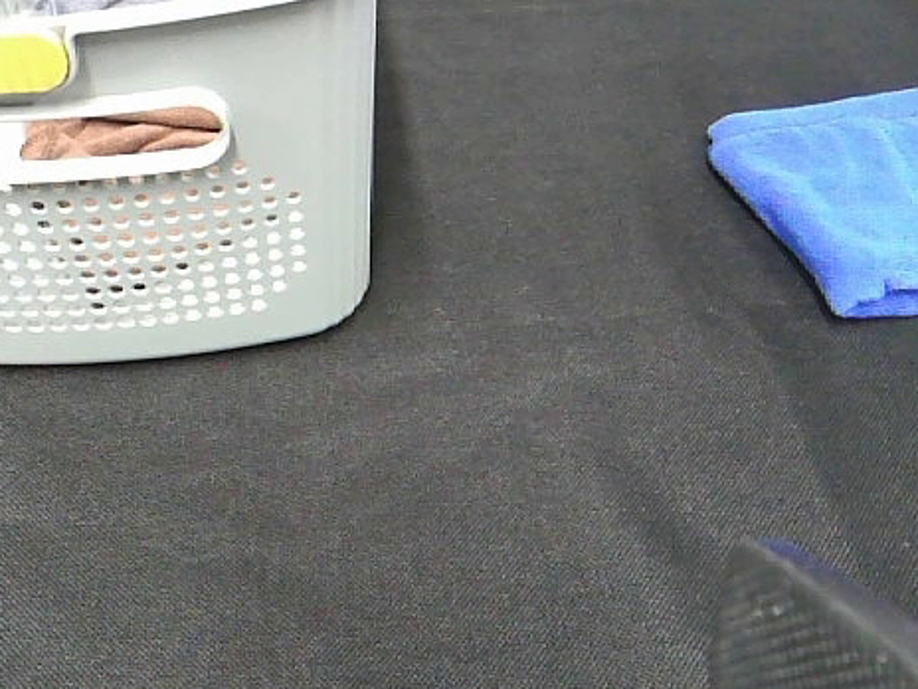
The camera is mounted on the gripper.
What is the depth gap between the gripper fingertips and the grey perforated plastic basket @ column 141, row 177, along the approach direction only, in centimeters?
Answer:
Roughly 25.2 cm ahead of the tips.
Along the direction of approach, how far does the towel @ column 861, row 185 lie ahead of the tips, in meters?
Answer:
0.358 m forward.
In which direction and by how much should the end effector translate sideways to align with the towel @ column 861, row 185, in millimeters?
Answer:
Roughly 254 mm right for the towel @ column 861, row 185.
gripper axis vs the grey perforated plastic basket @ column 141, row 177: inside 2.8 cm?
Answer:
No.
